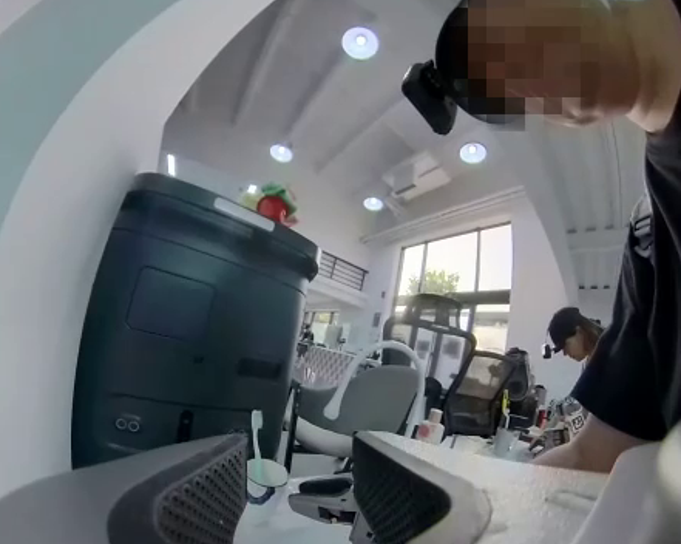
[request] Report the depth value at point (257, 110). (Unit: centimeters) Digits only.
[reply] 455.1
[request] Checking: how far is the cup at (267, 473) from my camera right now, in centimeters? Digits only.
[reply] 25.6
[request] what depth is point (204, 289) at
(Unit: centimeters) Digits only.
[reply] 42.0
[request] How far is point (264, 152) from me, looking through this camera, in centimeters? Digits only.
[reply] 544.5
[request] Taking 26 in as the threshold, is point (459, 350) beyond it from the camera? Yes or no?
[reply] Yes
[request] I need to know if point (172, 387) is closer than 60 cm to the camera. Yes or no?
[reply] Yes
